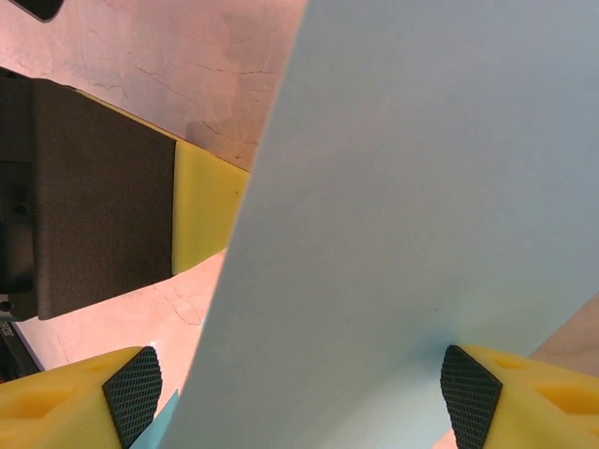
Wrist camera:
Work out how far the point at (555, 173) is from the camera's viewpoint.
3.2 in

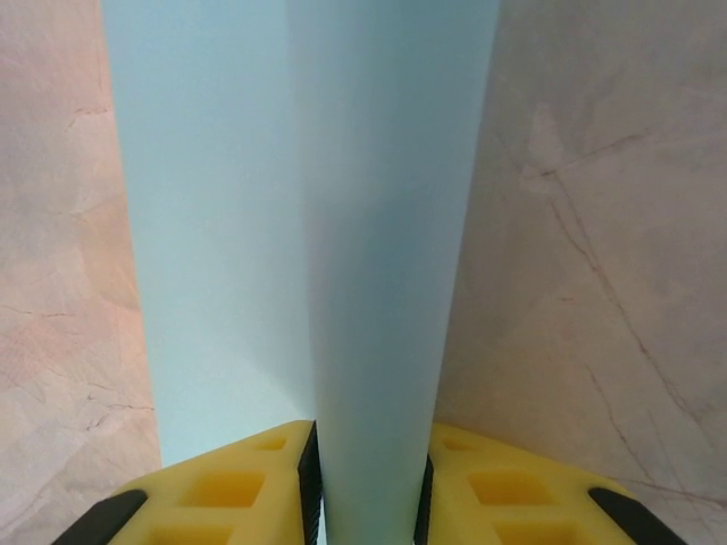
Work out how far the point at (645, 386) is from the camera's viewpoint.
2.6 in

